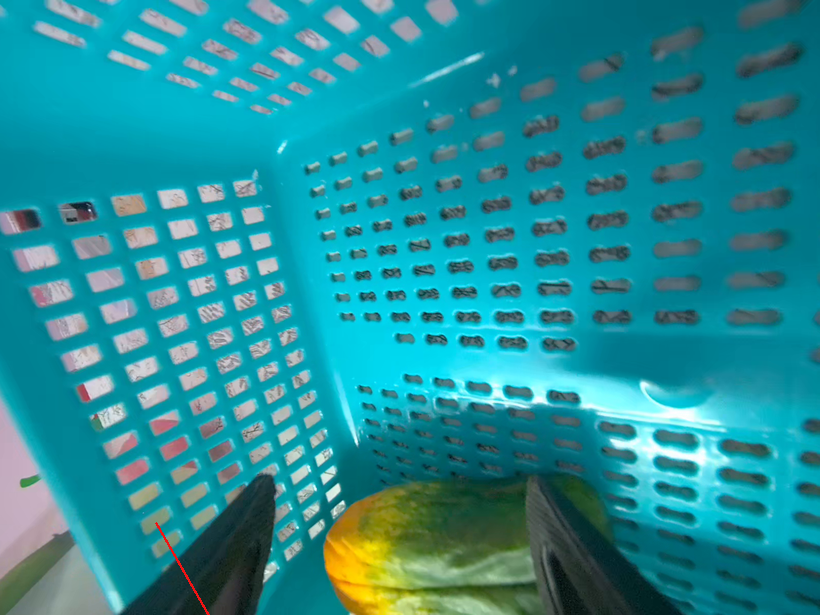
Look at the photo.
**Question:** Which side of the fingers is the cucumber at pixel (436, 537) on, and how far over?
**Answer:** Right 1.4 centimetres

